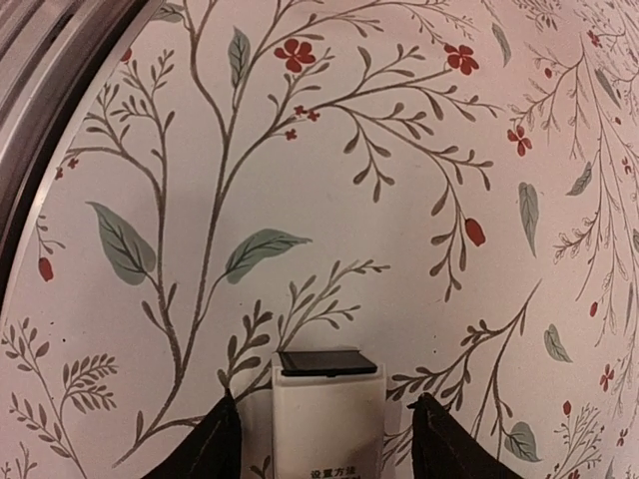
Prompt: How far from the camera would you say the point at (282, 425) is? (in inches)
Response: around 2.9 in

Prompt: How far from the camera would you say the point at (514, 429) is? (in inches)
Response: around 4.4 in

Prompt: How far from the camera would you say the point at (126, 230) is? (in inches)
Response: around 3.9 in

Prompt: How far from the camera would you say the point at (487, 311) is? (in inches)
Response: around 4.6 in

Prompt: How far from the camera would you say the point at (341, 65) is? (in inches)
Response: around 4.8 in

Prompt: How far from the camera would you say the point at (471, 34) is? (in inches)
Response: around 5.5 in

